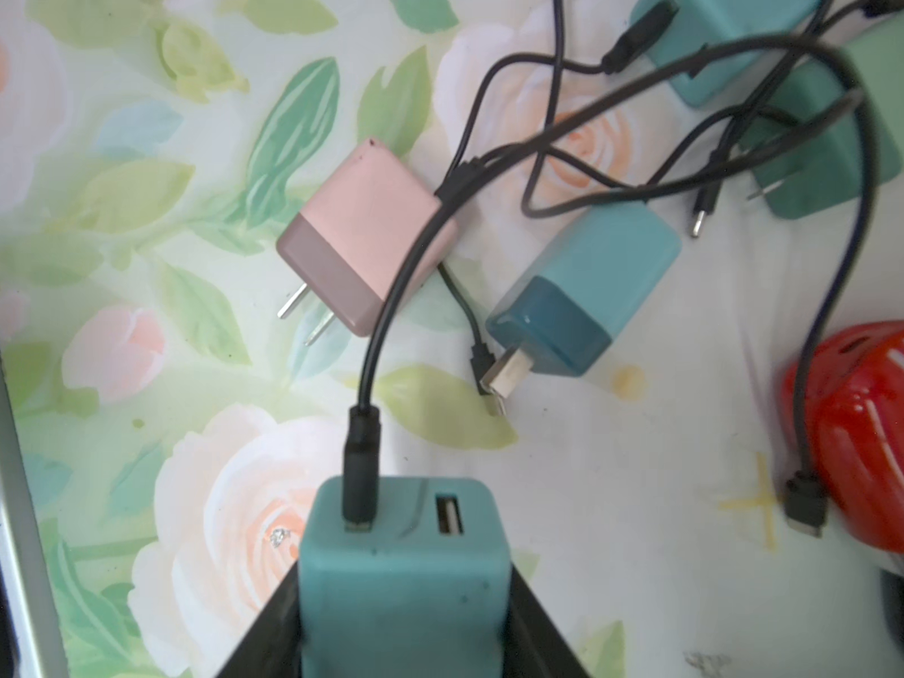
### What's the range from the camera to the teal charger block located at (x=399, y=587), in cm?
Around 6.9 cm.

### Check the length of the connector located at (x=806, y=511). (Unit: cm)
Around 2.2 cm.

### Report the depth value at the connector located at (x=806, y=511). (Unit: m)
Around 0.126 m.

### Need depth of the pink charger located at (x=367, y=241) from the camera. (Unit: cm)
Around 10.9 cm.

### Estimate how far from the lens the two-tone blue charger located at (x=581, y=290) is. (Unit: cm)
Around 9.6 cm.

